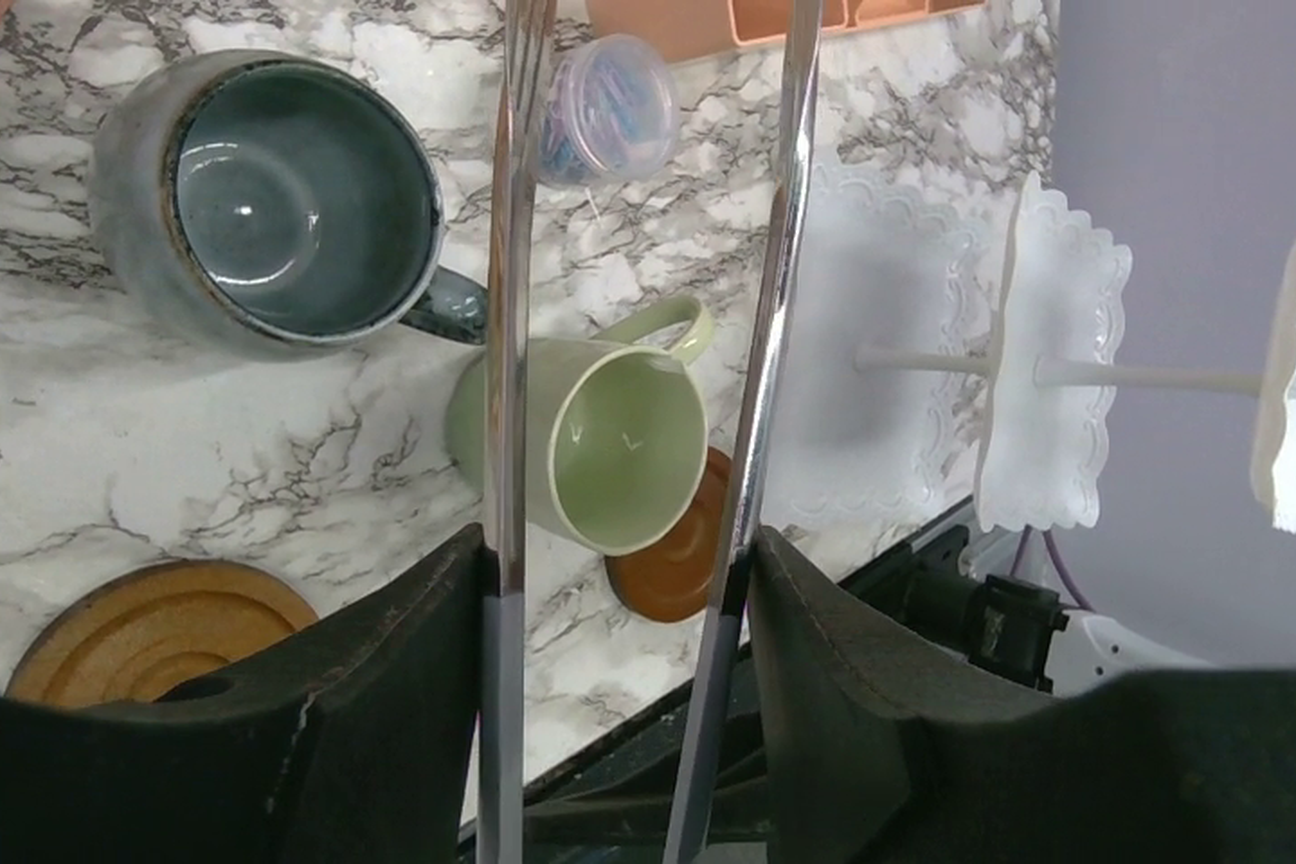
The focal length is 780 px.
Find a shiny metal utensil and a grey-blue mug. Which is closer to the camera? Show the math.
Shiny metal utensil: pixel (710, 711), depth ≈ 13.8 cm
Grey-blue mug: pixel (265, 197), depth ≈ 28.4 cm
Comparison: 13.8 < 28.4
Answer: shiny metal utensil
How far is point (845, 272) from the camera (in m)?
0.54
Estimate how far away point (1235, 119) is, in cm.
66.7
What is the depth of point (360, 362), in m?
0.33
